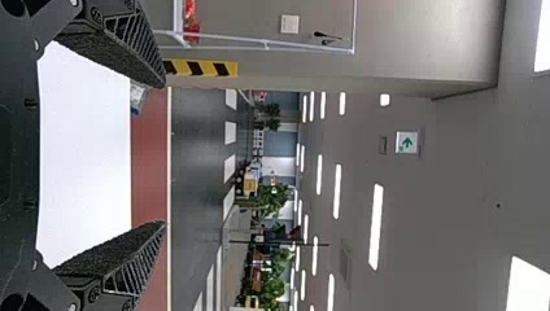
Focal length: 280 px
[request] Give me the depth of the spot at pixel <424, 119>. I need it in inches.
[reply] 117 in
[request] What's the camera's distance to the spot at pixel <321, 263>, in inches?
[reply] 319 in
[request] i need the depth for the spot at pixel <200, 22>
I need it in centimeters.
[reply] 197 cm
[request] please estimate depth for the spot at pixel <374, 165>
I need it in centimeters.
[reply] 439 cm
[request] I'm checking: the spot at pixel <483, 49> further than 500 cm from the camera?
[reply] no
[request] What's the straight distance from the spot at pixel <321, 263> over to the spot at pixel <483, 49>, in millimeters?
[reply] 7243 mm
